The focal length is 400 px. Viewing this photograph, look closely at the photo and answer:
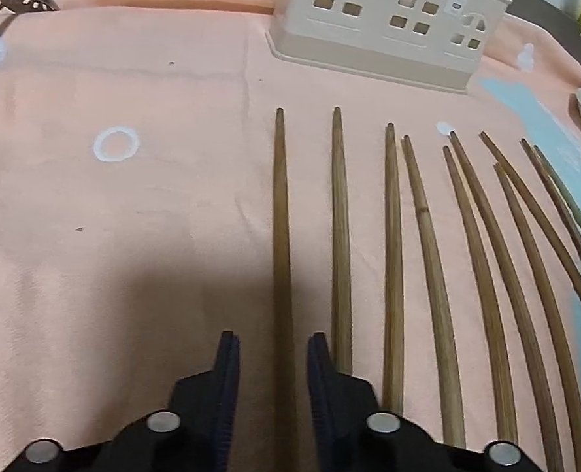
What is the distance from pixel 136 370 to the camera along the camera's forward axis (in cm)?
12.5

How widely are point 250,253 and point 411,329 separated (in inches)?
2.97

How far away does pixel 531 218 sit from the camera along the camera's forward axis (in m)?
0.24

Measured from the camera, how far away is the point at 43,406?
0.348ft

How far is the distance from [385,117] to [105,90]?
0.19 m

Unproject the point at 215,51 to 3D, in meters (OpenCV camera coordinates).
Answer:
(-0.054, -0.138, 0.274)

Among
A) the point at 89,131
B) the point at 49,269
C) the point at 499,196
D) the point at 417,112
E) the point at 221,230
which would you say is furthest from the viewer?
the point at 417,112

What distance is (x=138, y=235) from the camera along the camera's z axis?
0.16m

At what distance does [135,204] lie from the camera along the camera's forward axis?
16.9cm

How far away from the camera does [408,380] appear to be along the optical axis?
14.7 cm

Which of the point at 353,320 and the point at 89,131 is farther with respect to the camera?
the point at 89,131

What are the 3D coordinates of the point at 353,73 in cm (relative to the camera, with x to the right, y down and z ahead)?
(5.1, -13.0, 30.3)

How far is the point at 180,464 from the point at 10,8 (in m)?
0.35

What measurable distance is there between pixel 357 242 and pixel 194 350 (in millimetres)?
91

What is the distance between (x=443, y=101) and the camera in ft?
1.05

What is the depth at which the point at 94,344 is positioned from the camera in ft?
0.41

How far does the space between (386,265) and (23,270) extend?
157 millimetres

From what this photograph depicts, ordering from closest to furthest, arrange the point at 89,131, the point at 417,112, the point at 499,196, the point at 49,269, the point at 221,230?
1. the point at 49,269
2. the point at 221,230
3. the point at 89,131
4. the point at 499,196
5. the point at 417,112

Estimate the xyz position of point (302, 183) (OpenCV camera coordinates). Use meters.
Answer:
(0.006, -0.027, 0.203)

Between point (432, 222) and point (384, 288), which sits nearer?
point (384, 288)

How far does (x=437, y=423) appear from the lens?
0.14 meters

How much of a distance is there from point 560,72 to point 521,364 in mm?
497

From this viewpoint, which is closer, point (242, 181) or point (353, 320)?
point (353, 320)
